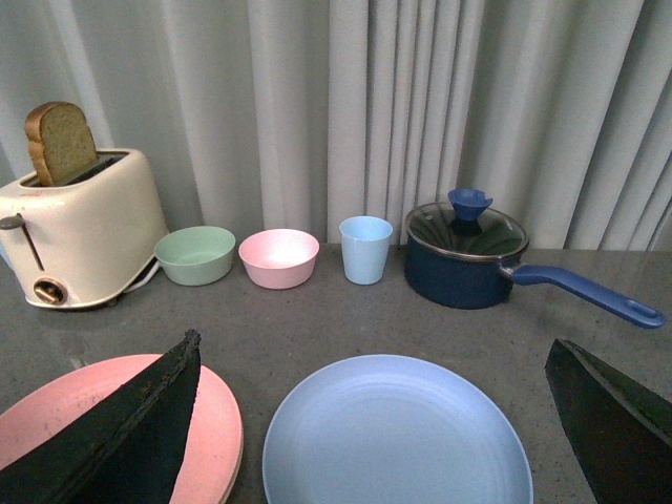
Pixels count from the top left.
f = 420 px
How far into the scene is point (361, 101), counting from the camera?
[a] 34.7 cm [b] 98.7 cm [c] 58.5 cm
[c]
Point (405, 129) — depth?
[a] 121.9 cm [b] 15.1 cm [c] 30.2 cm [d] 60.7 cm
[d]
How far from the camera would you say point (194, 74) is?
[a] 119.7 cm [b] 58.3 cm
[b]
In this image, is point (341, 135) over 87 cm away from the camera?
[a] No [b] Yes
[a]
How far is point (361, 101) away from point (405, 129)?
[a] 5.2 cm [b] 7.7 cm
[b]
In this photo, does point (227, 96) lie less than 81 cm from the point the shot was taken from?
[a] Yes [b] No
[a]
